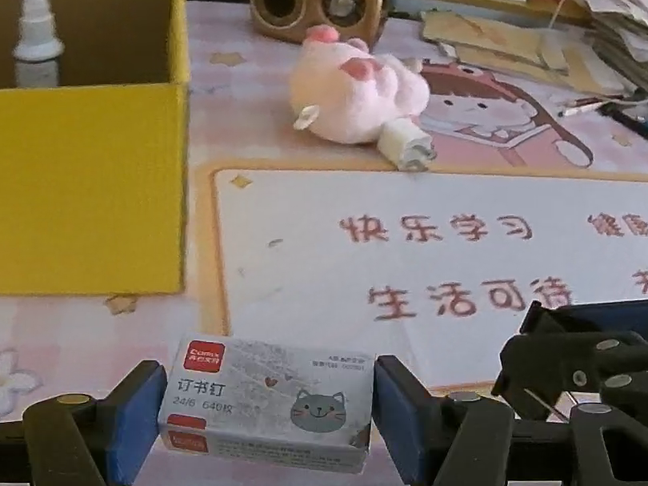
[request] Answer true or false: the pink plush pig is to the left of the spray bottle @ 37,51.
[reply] false
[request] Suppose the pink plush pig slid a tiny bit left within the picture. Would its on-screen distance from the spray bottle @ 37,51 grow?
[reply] no
